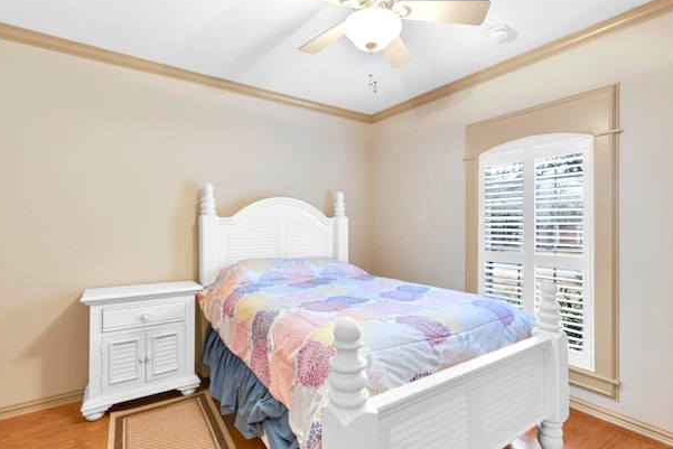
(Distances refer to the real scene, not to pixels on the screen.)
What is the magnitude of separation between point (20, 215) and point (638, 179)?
374 centimetres

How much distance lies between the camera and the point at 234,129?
3011mm

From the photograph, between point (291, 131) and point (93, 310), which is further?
point (291, 131)

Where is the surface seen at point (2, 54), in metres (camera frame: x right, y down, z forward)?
(-2.08, -1.06, 2.13)

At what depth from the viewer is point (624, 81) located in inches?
83.0

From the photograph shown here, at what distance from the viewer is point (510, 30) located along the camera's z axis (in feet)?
7.29

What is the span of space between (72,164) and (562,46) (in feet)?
11.0

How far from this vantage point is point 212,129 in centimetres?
290

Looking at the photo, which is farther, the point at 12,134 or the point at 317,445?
the point at 12,134

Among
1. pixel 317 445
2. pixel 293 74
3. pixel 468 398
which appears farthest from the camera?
pixel 293 74

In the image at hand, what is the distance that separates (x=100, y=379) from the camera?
2133 mm

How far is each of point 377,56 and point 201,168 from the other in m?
1.63

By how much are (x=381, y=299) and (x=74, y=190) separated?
2.16 meters

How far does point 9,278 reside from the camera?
2.15 meters

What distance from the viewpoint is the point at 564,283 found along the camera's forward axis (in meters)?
2.39

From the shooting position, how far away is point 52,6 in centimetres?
194

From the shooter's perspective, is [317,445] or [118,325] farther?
[118,325]

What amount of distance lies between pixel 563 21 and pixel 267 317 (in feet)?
7.98

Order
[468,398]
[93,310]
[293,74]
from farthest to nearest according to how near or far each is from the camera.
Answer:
[293,74], [93,310], [468,398]

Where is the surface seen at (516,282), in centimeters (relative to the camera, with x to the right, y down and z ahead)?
(134, 43, 266)

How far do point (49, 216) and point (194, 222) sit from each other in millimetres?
913

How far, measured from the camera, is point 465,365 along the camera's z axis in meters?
1.44

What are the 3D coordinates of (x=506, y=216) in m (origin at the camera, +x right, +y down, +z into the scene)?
(1.30, -0.06, 2.72)
